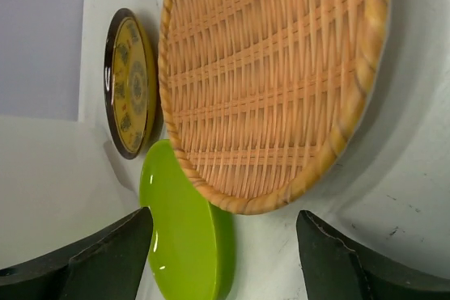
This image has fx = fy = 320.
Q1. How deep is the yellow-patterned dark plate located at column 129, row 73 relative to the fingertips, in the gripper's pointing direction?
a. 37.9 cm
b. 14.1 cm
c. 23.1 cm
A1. c.

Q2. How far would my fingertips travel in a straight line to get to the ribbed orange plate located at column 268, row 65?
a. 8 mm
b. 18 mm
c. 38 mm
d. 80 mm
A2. d.

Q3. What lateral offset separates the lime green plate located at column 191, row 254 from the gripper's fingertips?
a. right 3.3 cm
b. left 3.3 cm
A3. b.

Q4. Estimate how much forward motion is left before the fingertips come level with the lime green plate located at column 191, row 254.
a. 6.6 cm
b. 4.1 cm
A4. b.

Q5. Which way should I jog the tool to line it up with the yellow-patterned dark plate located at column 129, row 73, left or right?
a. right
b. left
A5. b.

